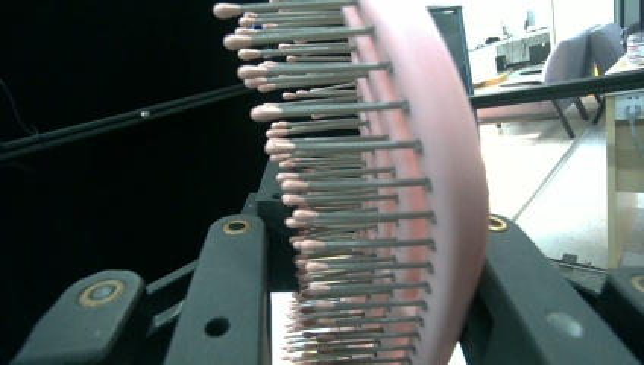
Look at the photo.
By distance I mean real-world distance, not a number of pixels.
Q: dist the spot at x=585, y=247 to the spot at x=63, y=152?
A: 2.06 m
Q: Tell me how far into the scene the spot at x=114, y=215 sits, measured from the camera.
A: 1.05 m
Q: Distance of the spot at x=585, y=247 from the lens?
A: 1.49 m
